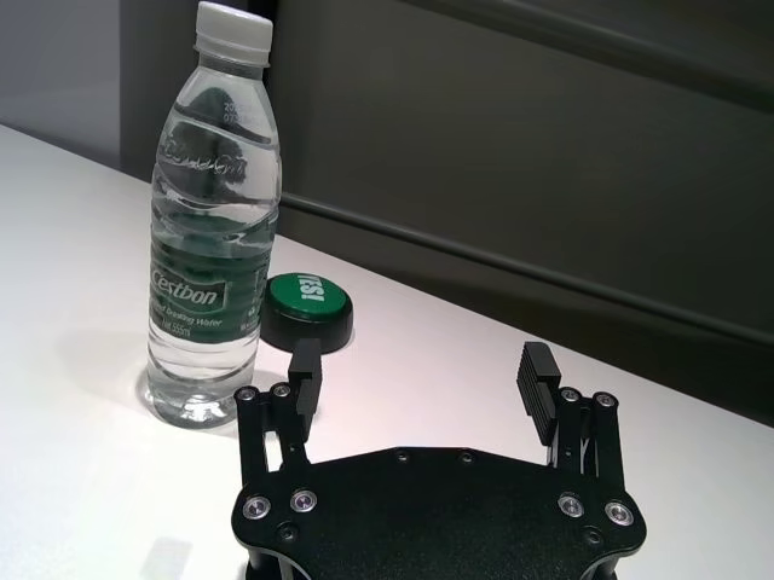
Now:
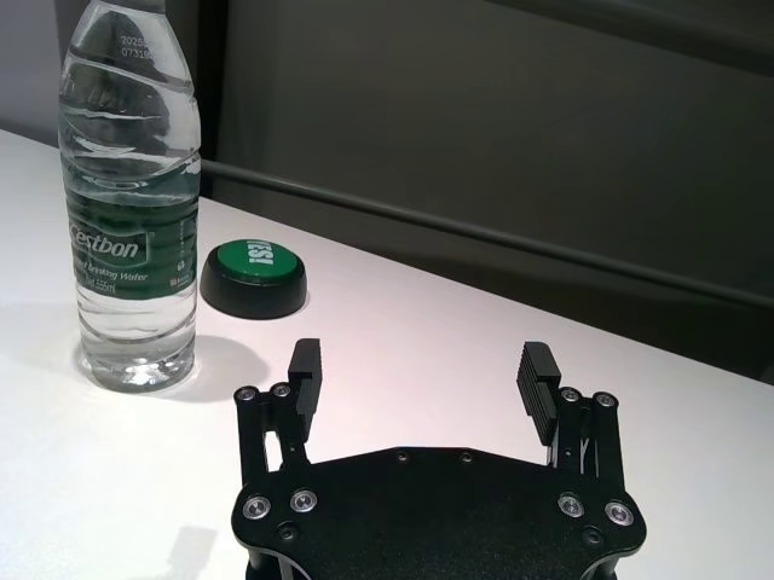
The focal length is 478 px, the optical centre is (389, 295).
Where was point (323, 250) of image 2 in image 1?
[365, 283]
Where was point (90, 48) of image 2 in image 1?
[192, 108]
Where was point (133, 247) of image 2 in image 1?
[212, 295]
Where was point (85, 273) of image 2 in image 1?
[162, 316]
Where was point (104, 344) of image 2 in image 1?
[171, 383]
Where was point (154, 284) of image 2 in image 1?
[226, 329]
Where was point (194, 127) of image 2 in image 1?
[277, 181]
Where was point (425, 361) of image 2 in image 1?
[468, 406]
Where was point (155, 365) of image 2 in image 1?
[215, 404]
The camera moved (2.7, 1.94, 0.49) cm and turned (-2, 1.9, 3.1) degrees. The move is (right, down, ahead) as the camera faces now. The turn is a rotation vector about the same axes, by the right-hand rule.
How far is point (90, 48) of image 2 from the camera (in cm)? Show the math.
Same point in image 1: (192, 108)
Lens distortion: small
Corrected for the turn = (192, 108) rotated by (2, -1.9, -3.1) degrees = (160, 97)
Shift in x = 160 - 90 = 70 px
Pixels from centre = 160 - 389 = -229 px
Depth = (focal length × move right - pixels from centre × move ahead) / shift = (478 × 2.7 - (-229) × 0.49) / 70 = (1290.6 - (-112.21)) / 70 = 1402.81 / 70 = 20.0 cm
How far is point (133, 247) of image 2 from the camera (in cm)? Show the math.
Same point in image 1: (212, 295)
Lens distortion: small
Corrected for the turn = (212, 295) rotated by (2, -1.9, -3.1) degrees = (194, 288)
Shift in x = 194 - 133 = 61 px
Pixels from centre = 194 - 389 = -195 px
Depth = (focal length × move right - pixels from centre × move ahead) / shift = (478 × 2.7 - (-195) × 0.49) / 61 = (1290.6 - (-95.55)) / 61 = 1386.15 / 61 = 22.7 cm
